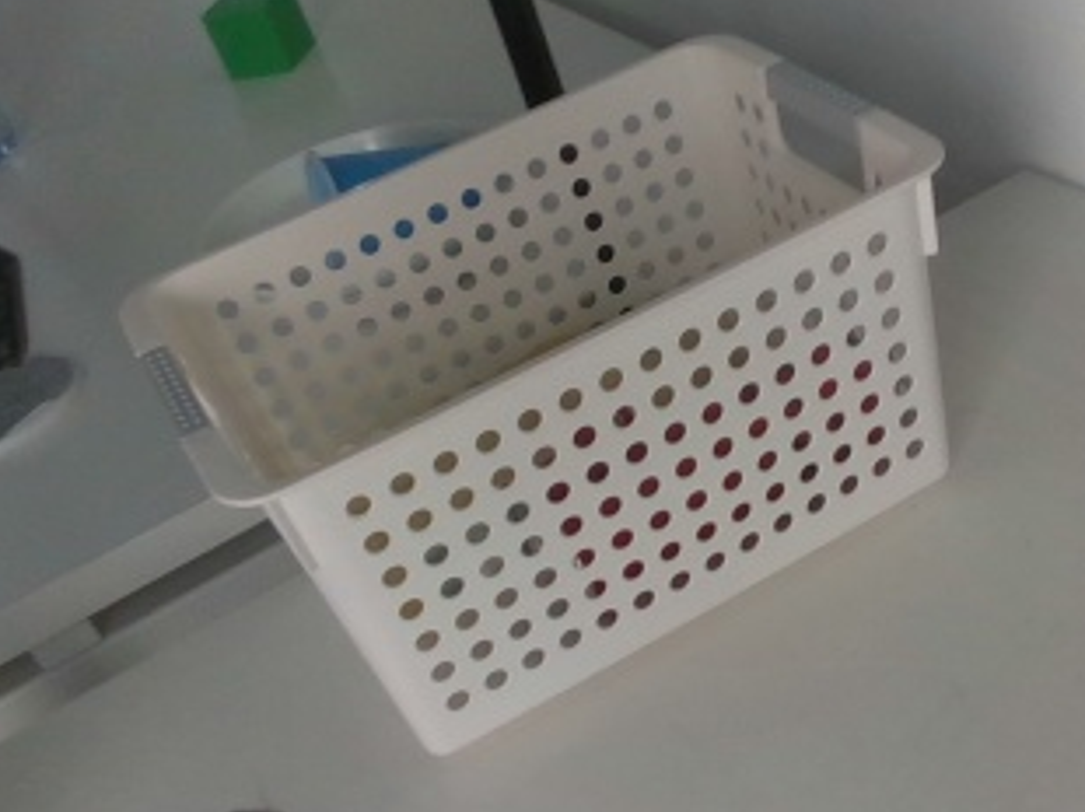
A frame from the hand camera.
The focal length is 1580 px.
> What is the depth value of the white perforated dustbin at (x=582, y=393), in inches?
roughly 20.3 inches
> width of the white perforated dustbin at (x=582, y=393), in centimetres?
roughly 25.1 centimetres
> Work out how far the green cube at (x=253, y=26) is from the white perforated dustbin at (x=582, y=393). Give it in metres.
roughly 0.691 metres
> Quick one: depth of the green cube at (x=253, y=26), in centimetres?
roughly 108.4 centimetres
